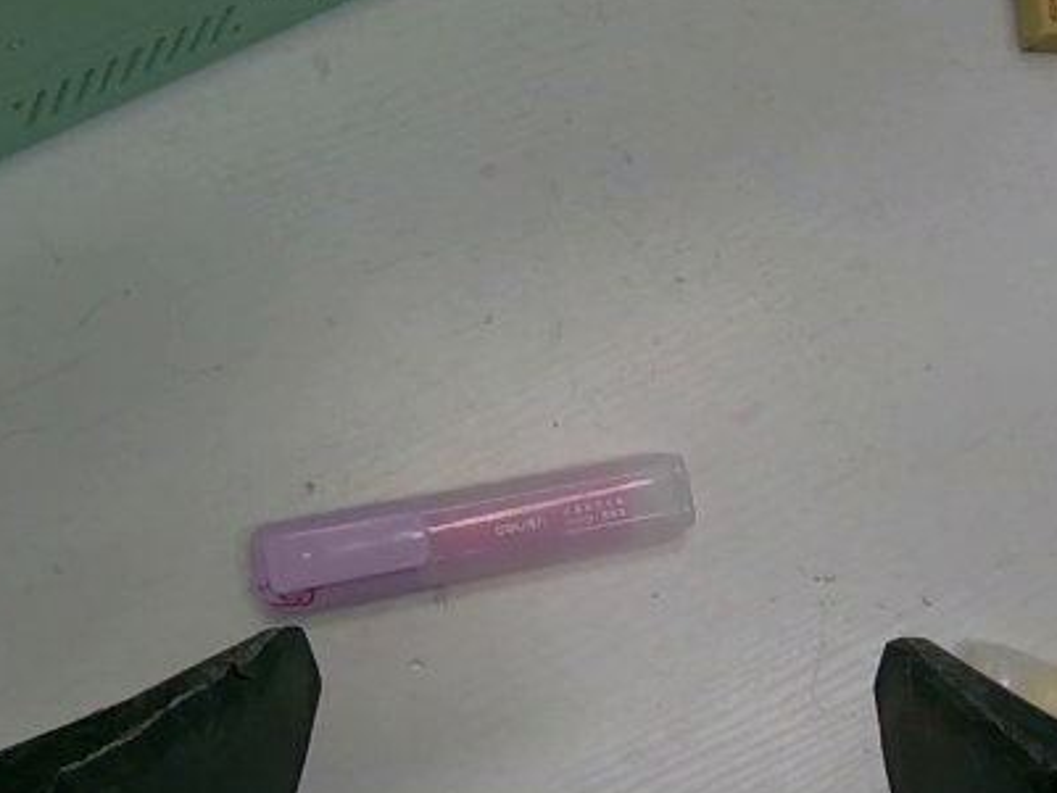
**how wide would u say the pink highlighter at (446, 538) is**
around 2.5 cm

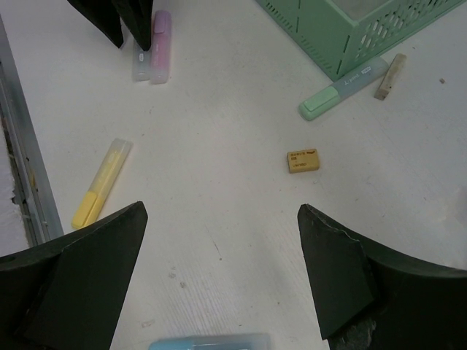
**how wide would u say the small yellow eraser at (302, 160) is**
around 3.3 cm

